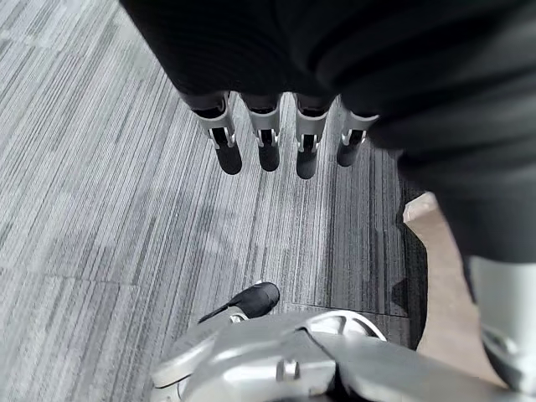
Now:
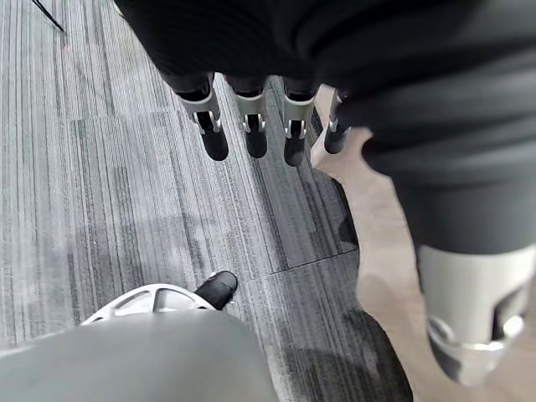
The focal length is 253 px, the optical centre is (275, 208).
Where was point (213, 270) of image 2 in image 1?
[260, 278]
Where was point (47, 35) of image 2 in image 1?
hidden
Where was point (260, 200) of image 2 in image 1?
[325, 230]
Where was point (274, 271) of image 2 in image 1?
[315, 304]
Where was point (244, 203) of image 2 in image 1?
[309, 228]
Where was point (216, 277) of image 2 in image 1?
[261, 286]
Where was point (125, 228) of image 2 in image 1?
[201, 211]
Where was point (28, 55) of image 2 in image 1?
hidden
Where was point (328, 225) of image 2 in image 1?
[383, 280]
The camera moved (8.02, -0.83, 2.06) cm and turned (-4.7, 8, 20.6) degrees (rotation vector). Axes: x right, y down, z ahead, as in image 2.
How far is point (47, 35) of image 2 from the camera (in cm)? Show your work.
In image 1: hidden, so can't triangulate
Estimated depth ≈ 67.3 cm
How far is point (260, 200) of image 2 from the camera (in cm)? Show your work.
In image 1: (325, 230)
Lens distortion: small
Without the rotation = (325, 230) rotated by (4.7, -8, -20.6) degrees = (290, 197)
Shift in x = 290 - 260 = 30 px
Pixels from centre = 290 - 275 = 15 px
Depth = (focal length * move right - pixels from centre * move ahead) / shift = (253 * 8.02 - 15 * 2.06) / 30 = (2029.06 - 30.9) / 30 = 1998.16 / 30 = 66.6 cm
